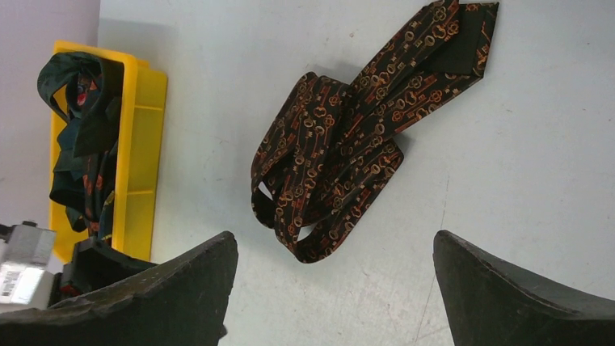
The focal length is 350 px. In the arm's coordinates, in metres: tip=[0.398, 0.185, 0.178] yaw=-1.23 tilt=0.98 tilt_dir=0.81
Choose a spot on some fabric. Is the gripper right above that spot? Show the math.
Fabric: at (328, 158)
Where the gripper would land: (450, 206)
Error right in the image ≈ -0.113 m
Error up in the image ≈ 0.044 m
Image right, in the arm's axes = (cos(yaw), sin(yaw)) = (cos(-1.23), sin(-1.23)) = (0.334, -0.942)
Image up, in the arm's axes = (-sin(yaw), cos(yaw)) = (0.942, 0.334)
Move = error right · image right + error up · image up = -0.113 · (0.334, -0.942) + 0.044 · (0.942, 0.334) = (0.004, 0.121) m
Goal = tip + move = (0.398, 0.185) + (0.004, 0.121) = (0.402, 0.306) m
Length of the move = √(0.004² + 0.121²) = 0.121 m
Lined up (within 0.02 m)? 0.121 ≥ 0.02, so no
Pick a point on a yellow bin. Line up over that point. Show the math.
Yellow bin: at (145, 81)
Where the gripper would land: (450, 206)
Error right in the image ≈ -0.390 m
Error up in the image ≈ 0.159 m
Image right, in the arm's axes = (cos(yaw), sin(yaw)) = (cos(-1.23), sin(-1.23)) = (0.334, -0.942)
Image up, in the arm's axes = (-sin(yaw), cos(yaw)) = (0.942, 0.334)
Move = error right · image right + error up · image up = -0.390 · (0.334, -0.942) + 0.159 · (0.942, 0.334) = (0.020, 0.420) m
Goal = tip + move = (0.398, 0.185) + (0.020, 0.420) = (0.418, 0.605) m
Length of the move = √(0.020² + 0.420²) = 0.420 m
Lined up already (within 0.02 m)? 0.420 ≥ 0.02, so no
